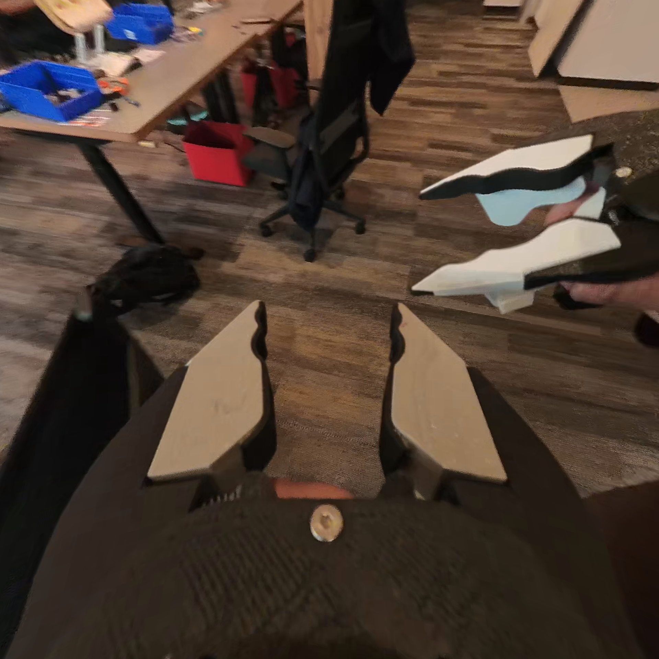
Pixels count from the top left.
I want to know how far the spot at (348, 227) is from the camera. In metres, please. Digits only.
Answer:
1.78
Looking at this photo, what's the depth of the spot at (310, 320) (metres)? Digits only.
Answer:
1.42
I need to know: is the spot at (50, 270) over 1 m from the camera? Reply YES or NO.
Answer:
YES
